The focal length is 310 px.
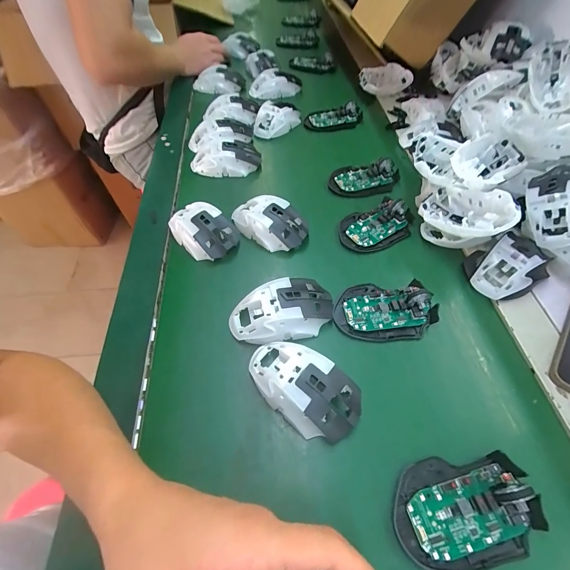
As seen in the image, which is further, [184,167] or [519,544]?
[184,167]

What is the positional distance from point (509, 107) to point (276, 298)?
0.479 metres

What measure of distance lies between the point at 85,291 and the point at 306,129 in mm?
1269

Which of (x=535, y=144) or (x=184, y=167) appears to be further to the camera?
(x=184, y=167)

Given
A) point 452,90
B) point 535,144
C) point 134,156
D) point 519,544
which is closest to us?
point 519,544

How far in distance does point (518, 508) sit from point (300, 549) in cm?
20.1

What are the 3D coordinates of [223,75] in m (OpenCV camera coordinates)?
(-0.135, -0.457, 0.672)

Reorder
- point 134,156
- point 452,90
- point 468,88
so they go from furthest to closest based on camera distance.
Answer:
point 134,156, point 452,90, point 468,88

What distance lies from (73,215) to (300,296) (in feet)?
4.951

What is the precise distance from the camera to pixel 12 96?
38.67 inches

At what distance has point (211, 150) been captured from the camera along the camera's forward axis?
51.0 centimetres

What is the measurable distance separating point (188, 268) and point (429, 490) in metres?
0.354

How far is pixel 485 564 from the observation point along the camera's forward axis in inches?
9.06

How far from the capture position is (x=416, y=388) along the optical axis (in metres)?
0.331

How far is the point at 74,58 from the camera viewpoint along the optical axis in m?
0.640

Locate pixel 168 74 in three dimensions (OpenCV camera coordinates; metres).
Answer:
(-0.261, -0.471, 0.690)

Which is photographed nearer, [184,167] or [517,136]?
[517,136]

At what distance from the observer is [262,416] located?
0.298m

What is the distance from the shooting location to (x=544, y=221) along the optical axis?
0.372 m

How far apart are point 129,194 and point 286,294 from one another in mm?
1312

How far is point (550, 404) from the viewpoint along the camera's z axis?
0.302m

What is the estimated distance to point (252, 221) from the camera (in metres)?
0.413

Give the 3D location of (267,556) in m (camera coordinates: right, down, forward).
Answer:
(-0.009, 0.131, 0.149)
